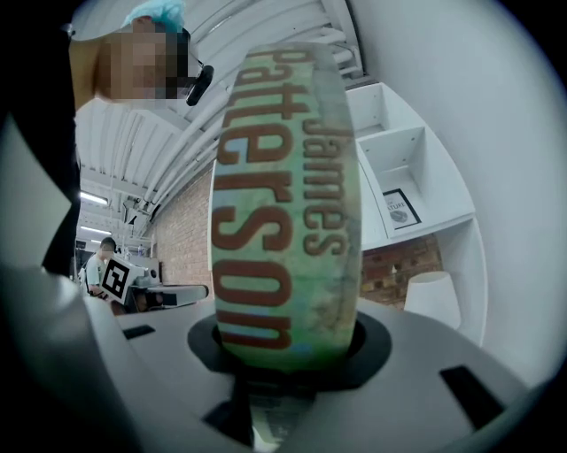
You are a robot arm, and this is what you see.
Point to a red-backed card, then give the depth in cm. I can't spot any red-backed card.
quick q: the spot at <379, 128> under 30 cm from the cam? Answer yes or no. No.
